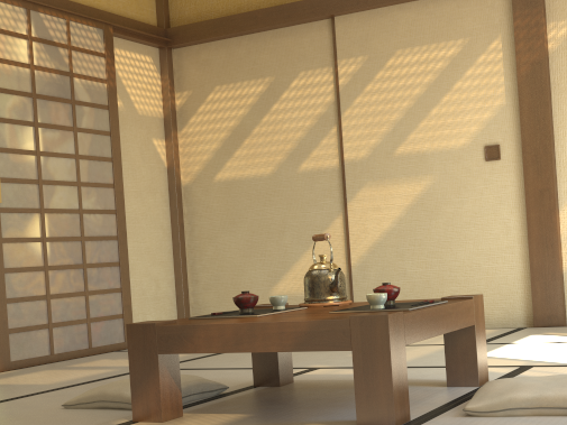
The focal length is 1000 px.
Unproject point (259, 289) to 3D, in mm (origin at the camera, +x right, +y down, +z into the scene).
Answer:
(-176, 577, 7381)

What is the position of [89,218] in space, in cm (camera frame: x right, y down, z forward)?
(-129, 4, 662)

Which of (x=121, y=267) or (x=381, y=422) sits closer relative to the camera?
(x=381, y=422)

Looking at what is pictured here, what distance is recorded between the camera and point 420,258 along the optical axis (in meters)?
6.77

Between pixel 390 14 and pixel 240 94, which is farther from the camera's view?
pixel 240 94

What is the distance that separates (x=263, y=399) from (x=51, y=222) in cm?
288

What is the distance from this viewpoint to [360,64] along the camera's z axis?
6995mm

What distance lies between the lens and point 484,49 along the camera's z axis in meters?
6.58

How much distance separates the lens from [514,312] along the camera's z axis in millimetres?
6464

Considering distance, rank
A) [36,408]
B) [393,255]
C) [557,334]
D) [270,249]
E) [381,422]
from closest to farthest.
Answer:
1. [381,422]
2. [36,408]
3. [557,334]
4. [393,255]
5. [270,249]

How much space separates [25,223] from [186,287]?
72.4 inches

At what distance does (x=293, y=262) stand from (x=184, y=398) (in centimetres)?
341

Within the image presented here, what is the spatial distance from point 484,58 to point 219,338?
3867mm

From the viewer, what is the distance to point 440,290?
22.0 ft

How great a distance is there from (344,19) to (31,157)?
239cm

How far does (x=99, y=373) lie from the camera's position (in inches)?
206

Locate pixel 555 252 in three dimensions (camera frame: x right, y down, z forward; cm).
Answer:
(171, 26, 627)

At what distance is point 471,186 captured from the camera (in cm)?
661

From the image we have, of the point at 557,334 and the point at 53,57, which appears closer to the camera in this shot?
the point at 557,334

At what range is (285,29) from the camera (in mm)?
7303

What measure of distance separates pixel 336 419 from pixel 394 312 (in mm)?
425

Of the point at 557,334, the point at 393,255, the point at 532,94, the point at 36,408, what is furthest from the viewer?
the point at 393,255

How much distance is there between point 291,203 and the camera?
7.27m
